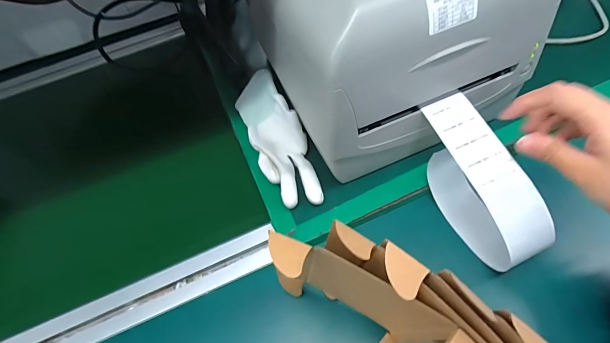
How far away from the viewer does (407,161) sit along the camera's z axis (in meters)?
0.360

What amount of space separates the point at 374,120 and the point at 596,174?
6.14 inches

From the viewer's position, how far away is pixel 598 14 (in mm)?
436

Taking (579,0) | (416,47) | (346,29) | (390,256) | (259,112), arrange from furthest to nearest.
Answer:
(579,0), (259,112), (416,47), (346,29), (390,256)

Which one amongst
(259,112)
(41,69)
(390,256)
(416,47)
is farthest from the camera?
(41,69)

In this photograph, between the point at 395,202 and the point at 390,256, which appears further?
the point at 395,202

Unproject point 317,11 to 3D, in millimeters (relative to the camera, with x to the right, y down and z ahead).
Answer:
(9, -115, 244)

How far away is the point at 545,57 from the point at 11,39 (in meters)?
0.729

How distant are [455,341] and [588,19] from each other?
19.20 inches

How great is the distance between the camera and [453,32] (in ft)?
0.843

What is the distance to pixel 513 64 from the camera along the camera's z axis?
1.004 ft

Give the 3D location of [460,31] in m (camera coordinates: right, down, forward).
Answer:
(0.118, -0.106, 0.258)

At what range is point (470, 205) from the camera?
0.933 ft

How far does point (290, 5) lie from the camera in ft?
0.865

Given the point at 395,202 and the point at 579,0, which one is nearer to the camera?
the point at 395,202

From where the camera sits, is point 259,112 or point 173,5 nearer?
point 259,112

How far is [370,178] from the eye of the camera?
361 millimetres

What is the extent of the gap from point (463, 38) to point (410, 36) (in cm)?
4.5

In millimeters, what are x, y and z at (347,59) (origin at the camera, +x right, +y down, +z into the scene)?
(29, -77, 235)

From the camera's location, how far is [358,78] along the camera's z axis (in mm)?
249

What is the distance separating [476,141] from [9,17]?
622 mm

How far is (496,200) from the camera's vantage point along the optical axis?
26.8 cm

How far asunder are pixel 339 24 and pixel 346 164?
0.133 m
